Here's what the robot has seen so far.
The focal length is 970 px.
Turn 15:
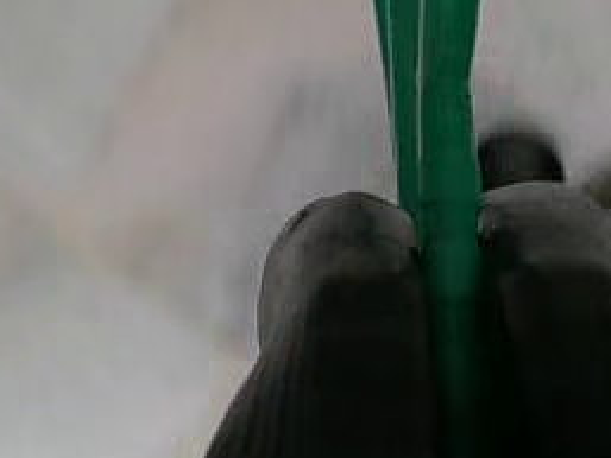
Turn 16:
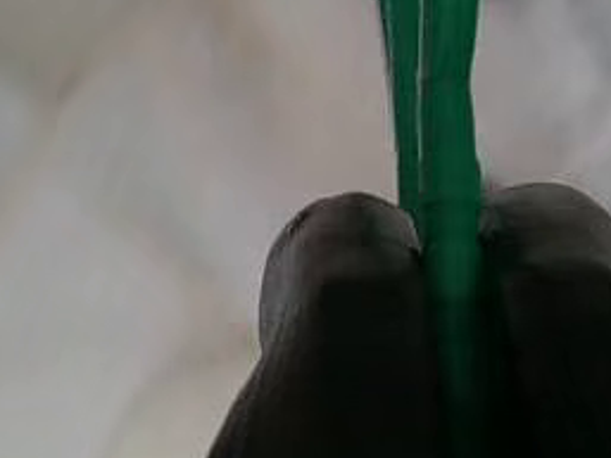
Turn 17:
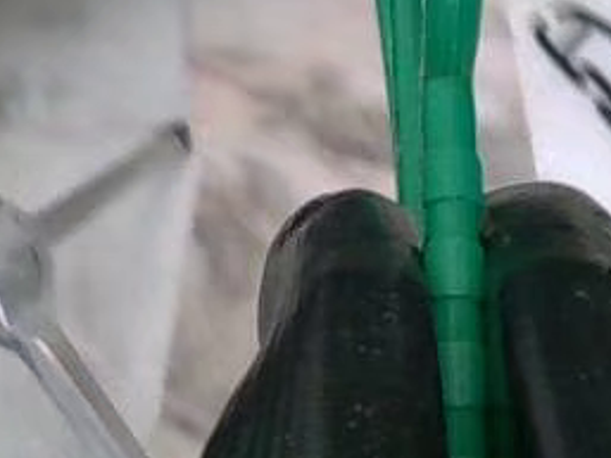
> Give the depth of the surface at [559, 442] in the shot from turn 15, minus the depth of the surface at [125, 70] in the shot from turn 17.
-87.6 cm
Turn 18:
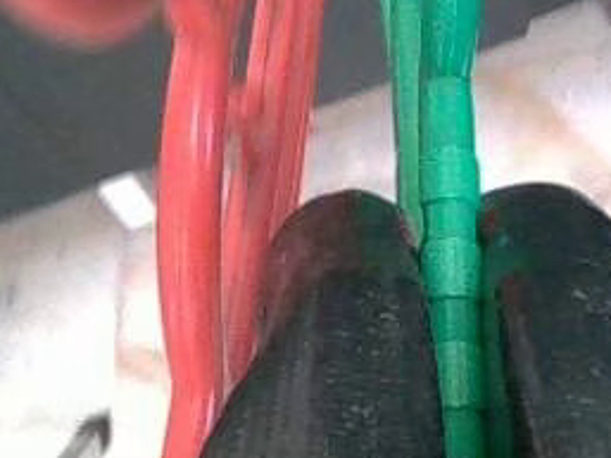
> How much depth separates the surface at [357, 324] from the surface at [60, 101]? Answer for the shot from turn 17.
87.9 cm
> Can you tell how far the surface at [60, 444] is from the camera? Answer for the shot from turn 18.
92.9 cm
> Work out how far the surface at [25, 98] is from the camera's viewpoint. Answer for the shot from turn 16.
62.8 cm
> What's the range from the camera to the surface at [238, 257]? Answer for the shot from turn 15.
64.2 cm
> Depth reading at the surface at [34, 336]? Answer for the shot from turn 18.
98.0 cm
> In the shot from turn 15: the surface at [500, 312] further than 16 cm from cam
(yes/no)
no
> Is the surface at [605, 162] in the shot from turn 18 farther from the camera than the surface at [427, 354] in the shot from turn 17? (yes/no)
yes
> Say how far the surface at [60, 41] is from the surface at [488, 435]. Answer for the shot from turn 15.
60.2 cm
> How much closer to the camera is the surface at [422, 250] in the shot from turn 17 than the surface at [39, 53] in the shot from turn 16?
54.1 cm
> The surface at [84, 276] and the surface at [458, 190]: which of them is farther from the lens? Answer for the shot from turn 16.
the surface at [84, 276]
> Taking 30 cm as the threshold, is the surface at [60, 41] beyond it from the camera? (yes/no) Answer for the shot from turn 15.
yes
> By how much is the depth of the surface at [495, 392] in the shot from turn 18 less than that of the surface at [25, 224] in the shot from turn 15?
57.7 cm
